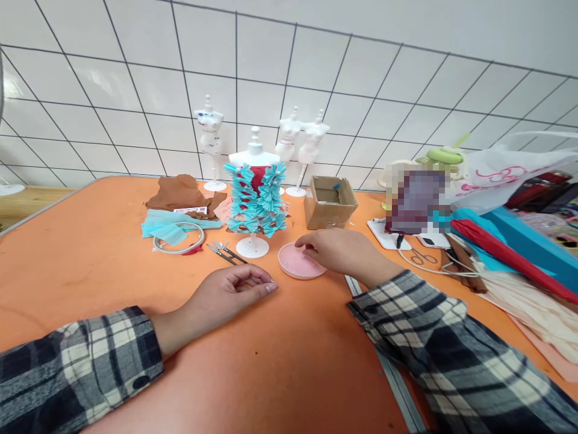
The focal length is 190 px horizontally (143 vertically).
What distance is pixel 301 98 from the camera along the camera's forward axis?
411 mm

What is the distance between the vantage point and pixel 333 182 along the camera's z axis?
47.9 cm

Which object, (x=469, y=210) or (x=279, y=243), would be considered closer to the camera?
(x=279, y=243)

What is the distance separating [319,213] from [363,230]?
6.23 inches

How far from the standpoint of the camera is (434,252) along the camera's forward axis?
0.44 m

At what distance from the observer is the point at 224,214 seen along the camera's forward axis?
0.25 meters

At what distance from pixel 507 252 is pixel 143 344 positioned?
22.44 inches

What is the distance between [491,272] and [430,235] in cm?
12.9

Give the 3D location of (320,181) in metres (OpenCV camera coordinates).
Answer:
(0.078, -0.116, 0.480)

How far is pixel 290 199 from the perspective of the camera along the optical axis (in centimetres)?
53.4

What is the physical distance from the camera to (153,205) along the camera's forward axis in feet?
1.32

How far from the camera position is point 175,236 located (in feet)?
1.13

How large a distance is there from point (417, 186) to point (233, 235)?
0.39 meters

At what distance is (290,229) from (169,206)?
275 millimetres

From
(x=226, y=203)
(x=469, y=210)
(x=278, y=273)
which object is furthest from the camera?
(x=469, y=210)

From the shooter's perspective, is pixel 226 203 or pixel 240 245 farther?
pixel 240 245

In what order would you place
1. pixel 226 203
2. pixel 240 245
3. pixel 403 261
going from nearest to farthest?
pixel 226 203, pixel 240 245, pixel 403 261

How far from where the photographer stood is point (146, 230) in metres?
0.34

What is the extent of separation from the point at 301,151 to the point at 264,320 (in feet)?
1.45

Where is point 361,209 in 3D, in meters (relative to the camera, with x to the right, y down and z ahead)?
(0.203, -0.028, 0.548)

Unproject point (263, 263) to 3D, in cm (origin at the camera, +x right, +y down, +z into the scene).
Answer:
(-4.7, 11.2, 33.6)

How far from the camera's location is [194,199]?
41.8 centimetres

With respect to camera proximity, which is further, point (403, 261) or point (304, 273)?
point (403, 261)
